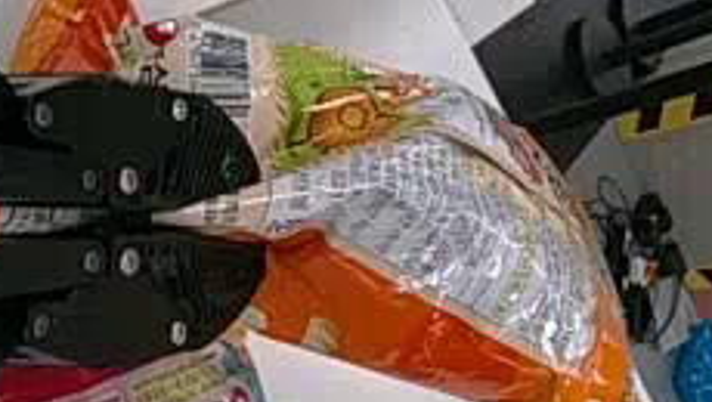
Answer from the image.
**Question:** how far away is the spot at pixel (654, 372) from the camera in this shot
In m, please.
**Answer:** 2.003 metres

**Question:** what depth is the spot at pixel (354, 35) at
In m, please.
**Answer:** 0.416 metres

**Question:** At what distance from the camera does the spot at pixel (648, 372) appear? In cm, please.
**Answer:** 197.1 centimetres

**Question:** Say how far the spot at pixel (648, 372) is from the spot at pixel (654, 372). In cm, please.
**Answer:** 5.0 centimetres

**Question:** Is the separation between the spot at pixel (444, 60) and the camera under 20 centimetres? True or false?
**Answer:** False

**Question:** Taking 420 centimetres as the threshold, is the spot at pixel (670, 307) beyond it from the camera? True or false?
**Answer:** False

